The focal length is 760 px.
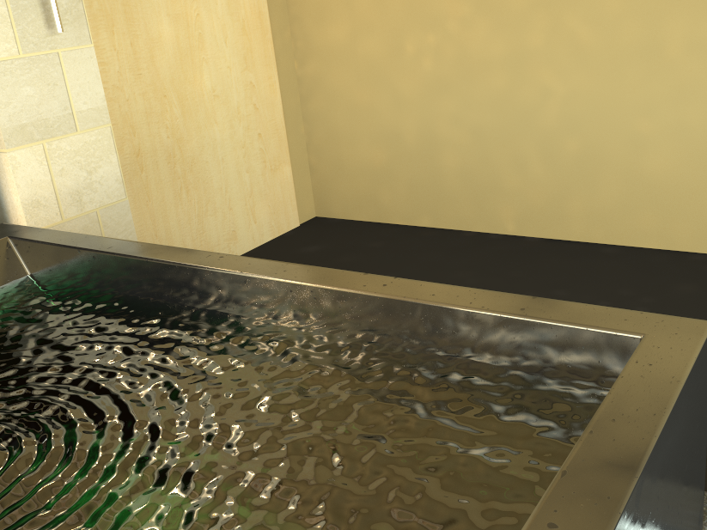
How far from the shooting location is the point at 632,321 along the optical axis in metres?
1.33

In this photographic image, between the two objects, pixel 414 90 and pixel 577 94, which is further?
pixel 414 90

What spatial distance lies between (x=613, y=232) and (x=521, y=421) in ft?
8.83

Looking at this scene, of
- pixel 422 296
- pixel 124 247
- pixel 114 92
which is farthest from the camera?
pixel 114 92

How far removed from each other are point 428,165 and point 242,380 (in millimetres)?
2853

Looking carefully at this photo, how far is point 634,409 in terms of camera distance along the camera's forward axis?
107 cm

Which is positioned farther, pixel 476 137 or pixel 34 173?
pixel 476 137

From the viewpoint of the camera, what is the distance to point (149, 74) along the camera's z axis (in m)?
3.62

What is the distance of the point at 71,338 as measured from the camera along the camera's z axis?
1.83 meters

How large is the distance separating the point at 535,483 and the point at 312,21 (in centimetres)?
365

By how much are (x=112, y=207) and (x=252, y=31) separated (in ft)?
4.95

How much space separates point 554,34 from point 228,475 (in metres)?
2.96

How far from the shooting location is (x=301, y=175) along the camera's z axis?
4653mm

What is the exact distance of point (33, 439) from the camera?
1.43m

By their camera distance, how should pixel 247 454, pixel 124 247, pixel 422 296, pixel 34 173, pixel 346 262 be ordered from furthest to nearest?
pixel 346 262 → pixel 34 173 → pixel 124 247 → pixel 422 296 → pixel 247 454

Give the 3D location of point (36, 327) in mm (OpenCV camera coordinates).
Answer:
(-790, 156, 1933)

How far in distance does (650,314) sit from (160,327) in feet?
3.64

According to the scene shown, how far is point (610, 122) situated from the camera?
355 centimetres

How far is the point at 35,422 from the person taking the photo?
4.85ft

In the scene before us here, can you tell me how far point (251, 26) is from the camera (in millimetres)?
4138

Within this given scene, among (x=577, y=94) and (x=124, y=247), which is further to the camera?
(x=577, y=94)

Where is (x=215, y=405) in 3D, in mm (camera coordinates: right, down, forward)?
(-262, 265, 1458)

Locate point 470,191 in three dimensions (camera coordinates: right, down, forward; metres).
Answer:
(0.64, -0.40, 4.12)
